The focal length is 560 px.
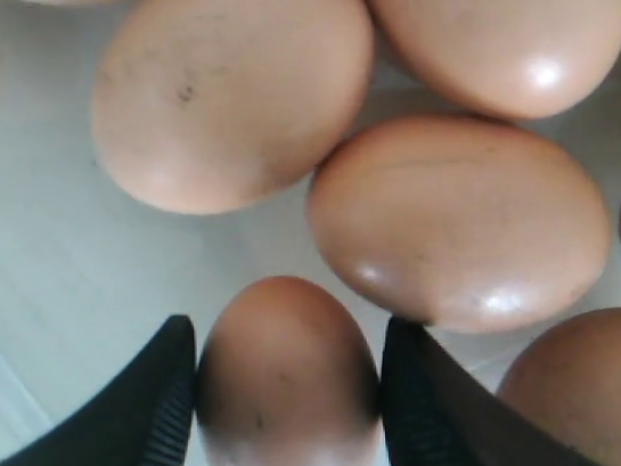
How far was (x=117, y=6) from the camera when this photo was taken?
0.410 ft

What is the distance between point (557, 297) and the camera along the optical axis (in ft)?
0.345

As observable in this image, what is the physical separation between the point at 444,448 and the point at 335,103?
5.6 centimetres

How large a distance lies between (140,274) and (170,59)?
0.235ft

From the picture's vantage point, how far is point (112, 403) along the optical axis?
83mm

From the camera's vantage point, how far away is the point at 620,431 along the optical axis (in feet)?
0.355

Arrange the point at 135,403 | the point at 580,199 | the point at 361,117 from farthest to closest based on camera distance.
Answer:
the point at 361,117, the point at 580,199, the point at 135,403

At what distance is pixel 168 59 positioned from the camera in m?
0.094

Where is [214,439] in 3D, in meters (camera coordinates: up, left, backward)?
(-0.027, 0.013, -0.075)

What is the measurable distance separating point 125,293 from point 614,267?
0.125 metres

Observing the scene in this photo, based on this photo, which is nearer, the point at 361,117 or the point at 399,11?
the point at 399,11

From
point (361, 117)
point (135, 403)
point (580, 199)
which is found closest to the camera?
point (135, 403)

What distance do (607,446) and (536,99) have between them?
6.5 cm

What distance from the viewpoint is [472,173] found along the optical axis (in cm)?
10.1

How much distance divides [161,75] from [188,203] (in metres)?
0.024

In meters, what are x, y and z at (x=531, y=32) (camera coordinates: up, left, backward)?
(0.032, -0.035, -0.089)

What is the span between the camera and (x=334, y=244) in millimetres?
110

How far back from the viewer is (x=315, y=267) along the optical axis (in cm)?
14.6

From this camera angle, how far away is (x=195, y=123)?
0.095 metres

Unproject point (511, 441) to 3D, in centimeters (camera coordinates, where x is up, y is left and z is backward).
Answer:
(-2.7, -2.6, -7.5)

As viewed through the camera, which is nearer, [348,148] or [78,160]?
[348,148]
